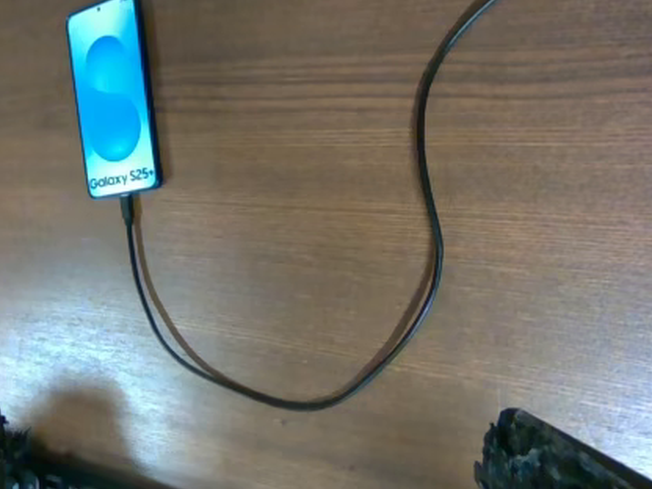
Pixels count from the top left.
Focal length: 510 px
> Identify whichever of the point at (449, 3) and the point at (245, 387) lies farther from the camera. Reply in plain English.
Between the point at (449, 3) and the point at (245, 387), the more distant from the lens is the point at (245, 387).
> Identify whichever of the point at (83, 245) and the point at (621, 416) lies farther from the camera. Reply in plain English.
Between the point at (83, 245) and the point at (621, 416), the more distant from the lens is the point at (83, 245).
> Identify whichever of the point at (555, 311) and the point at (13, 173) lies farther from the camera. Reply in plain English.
Between the point at (555, 311) and the point at (13, 173), the more distant from the lens is the point at (13, 173).
